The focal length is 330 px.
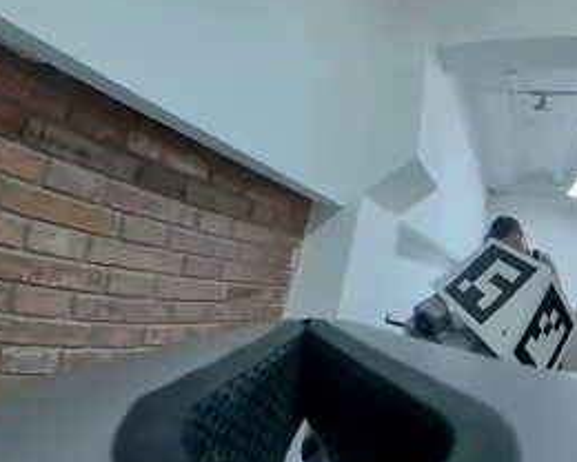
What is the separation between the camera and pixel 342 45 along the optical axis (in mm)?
913

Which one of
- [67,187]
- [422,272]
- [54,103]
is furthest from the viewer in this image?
[422,272]

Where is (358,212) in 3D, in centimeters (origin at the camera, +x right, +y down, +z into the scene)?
(22.9, -5.9, 108.2)

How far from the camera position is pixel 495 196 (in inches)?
206.79

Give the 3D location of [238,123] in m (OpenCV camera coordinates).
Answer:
(-0.105, -0.219, 0.657)

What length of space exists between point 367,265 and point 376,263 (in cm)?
8.1

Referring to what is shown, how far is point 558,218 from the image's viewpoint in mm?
4572

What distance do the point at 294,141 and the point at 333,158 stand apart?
204mm

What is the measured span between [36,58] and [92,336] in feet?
1.73

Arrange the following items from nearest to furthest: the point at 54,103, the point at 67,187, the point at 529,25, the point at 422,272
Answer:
the point at 54,103 < the point at 67,187 < the point at 529,25 < the point at 422,272

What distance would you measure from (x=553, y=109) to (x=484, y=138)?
40.66 inches

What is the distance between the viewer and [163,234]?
72.7cm

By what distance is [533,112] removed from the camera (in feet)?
9.35

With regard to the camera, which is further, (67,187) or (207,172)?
(207,172)

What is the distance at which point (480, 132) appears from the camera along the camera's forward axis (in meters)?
3.57

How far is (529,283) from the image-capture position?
180 mm

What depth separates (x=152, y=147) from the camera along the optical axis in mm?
656

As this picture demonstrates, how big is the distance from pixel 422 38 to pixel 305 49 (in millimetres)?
555

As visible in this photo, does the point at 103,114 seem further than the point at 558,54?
No

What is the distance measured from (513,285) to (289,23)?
76.5 centimetres

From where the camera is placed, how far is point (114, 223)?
63.0 centimetres

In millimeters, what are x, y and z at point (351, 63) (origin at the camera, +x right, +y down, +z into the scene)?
(204, -536, 968)

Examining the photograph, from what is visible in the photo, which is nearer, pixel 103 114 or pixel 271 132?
pixel 103 114
